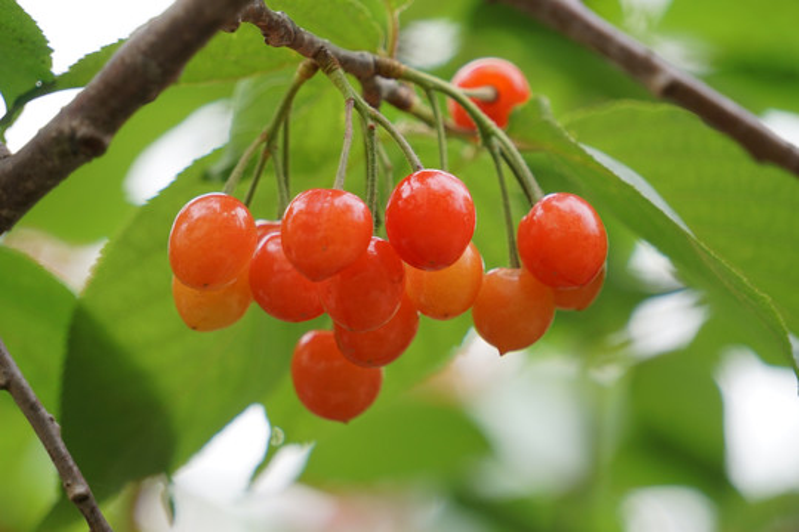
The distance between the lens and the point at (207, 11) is 212 mm.
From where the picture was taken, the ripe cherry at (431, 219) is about 254 mm away.
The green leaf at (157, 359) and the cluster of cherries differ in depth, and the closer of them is the cluster of cherries.
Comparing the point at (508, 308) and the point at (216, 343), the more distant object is the point at (216, 343).
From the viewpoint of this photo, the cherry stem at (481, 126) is 291 mm away.
